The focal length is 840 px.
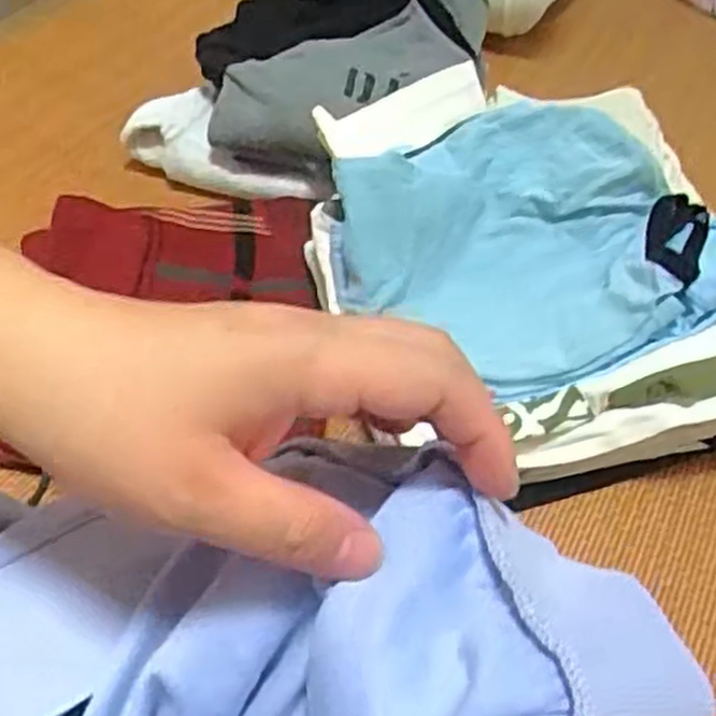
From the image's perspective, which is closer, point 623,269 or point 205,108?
point 623,269

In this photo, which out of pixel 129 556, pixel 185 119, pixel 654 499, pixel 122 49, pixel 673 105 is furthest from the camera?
pixel 673 105

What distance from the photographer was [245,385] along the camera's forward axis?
8.06 inches

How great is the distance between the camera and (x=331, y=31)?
2.553 feet

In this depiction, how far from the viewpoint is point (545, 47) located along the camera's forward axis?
1.028 meters

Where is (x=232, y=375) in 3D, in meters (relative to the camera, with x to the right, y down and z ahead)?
(-0.030, 0.004, 0.205)

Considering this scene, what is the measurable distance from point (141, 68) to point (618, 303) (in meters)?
0.634

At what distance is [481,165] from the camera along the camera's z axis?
2.071ft

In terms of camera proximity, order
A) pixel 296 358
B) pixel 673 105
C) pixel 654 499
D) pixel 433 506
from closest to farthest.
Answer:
1. pixel 296 358
2. pixel 433 506
3. pixel 654 499
4. pixel 673 105

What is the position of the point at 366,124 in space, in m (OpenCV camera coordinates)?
(0.007, -0.193, 0.698)

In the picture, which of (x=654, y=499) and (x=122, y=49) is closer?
(x=654, y=499)

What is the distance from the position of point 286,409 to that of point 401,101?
0.556 meters

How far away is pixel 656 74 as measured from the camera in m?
1.083

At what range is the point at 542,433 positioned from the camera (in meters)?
0.538

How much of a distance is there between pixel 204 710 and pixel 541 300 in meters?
0.443

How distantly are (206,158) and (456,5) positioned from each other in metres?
0.276

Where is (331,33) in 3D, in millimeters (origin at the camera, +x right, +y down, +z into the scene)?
(-24, -298, 777)

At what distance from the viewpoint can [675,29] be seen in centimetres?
110.3

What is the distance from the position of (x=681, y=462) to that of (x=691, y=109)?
633 mm

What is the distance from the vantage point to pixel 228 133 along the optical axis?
2.372ft

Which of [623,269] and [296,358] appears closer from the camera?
[296,358]

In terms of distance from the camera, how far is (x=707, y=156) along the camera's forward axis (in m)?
1.074

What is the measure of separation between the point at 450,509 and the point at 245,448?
0.064 m
